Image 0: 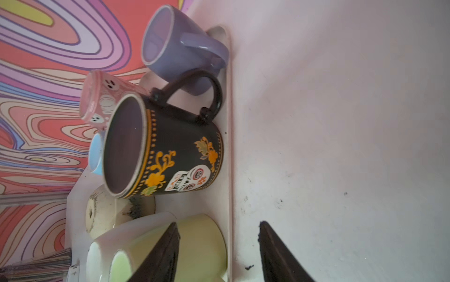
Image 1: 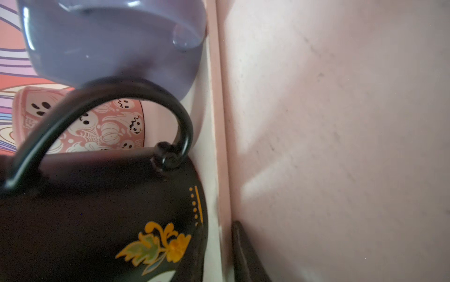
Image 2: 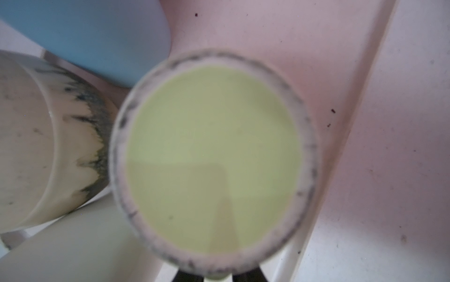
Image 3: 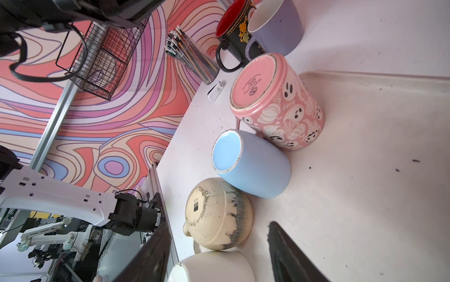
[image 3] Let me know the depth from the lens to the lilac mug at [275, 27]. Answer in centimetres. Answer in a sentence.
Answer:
Along the camera's viewing axis, the lilac mug at [275, 27] is 29.4 centimeters out.
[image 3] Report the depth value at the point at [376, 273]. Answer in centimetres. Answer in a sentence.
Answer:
From the lens, the point at [376, 273] is about 14.5 centimeters away.
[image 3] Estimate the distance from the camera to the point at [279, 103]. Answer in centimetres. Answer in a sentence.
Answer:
The point at [279, 103] lies at roughly 17.6 centimeters from the camera.
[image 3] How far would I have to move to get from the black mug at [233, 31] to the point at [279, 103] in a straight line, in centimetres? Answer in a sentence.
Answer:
In the real scene, the black mug at [233, 31] and the point at [279, 103] are separated by 26.8 centimeters, point to point.
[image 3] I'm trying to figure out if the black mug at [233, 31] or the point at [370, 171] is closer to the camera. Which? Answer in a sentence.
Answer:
Measured from the camera, the closer of the black mug at [233, 31] and the point at [370, 171] is the point at [370, 171].
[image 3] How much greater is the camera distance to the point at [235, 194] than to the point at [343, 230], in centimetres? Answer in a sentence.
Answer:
The point at [235, 194] sits deeper in the scene than the point at [343, 230], by 6.8 centimeters.
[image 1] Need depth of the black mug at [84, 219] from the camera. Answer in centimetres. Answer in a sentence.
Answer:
The black mug at [84, 219] lies at roughly 7.1 centimeters from the camera.
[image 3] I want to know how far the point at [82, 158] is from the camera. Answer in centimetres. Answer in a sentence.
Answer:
The distance from the camera to the point at [82, 158] is 62.7 centimeters.
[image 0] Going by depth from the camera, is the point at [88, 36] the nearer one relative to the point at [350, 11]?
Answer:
no
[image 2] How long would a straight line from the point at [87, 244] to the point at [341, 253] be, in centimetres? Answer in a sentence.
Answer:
From the point at [87, 244] to the point at [341, 253] it is 19.7 centimeters.
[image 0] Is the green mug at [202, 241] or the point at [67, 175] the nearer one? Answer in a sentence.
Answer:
Looking at the green mug at [202, 241] and the point at [67, 175], what sits nearer the lens is the green mug at [202, 241].
